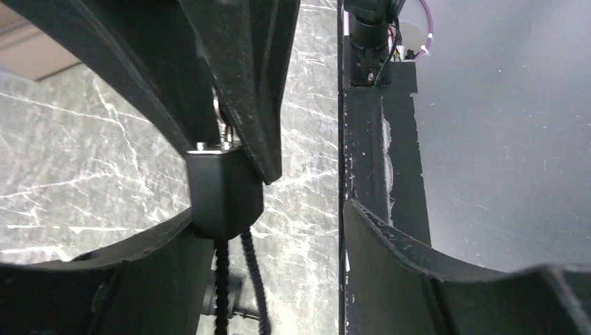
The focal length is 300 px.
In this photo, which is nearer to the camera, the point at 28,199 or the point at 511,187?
the point at 511,187

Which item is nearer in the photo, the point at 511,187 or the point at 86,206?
the point at 511,187

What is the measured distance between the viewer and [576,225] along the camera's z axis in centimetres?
40.8

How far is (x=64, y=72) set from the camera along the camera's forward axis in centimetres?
61.2

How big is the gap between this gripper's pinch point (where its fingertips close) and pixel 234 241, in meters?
0.323

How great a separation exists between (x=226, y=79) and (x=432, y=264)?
0.072m

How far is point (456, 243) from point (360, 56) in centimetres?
34.3

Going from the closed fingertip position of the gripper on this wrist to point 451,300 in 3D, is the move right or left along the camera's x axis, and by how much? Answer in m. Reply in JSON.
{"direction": "right", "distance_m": 0.032}

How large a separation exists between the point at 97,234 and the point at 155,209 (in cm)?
9.7

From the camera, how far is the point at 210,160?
9.8 centimetres

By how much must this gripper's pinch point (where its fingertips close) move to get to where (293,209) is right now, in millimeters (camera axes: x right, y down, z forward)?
(3, 44, 308)

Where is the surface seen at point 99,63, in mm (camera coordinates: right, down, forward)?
(-54, -29, 83)

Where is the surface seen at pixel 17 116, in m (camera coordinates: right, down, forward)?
(-0.542, -0.104, 0.581)

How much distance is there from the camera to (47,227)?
1.596ft

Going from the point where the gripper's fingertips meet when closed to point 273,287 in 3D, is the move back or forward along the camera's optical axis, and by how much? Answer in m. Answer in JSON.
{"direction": "forward", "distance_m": 0.270}

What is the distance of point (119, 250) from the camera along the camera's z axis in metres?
0.080

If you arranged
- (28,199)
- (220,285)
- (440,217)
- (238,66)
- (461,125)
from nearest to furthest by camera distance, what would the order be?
1. (238,66)
2. (220,285)
3. (440,217)
4. (461,125)
5. (28,199)

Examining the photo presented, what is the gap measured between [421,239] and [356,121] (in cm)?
21.0

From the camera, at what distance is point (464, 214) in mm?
427

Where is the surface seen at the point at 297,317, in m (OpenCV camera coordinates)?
(0.003, 0.198, 0.402)

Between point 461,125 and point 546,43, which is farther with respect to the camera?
point 546,43

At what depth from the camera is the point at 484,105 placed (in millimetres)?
489

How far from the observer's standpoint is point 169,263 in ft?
0.288

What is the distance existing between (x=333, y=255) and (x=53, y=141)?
545mm

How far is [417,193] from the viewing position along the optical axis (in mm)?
444

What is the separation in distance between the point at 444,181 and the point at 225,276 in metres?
0.419

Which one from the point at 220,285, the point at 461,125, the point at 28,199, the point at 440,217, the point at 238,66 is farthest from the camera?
the point at 28,199
